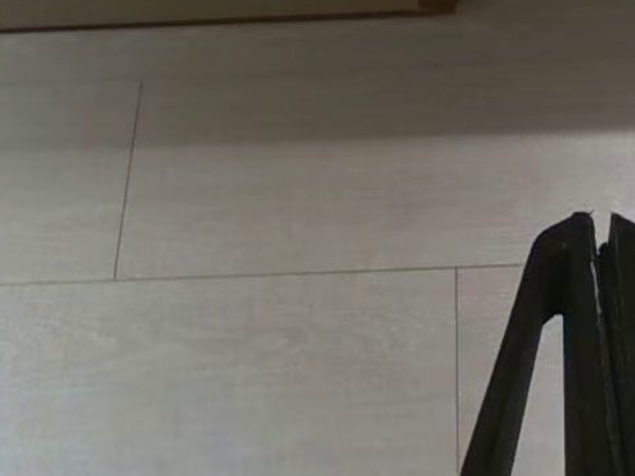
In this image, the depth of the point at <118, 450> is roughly 72.9 cm.
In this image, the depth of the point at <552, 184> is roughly 72.2 cm.
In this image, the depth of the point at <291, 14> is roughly 82.9 cm.
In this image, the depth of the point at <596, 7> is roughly 77.3 cm.
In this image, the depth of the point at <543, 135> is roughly 74.0 cm.
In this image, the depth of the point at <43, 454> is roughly 74.4 cm.
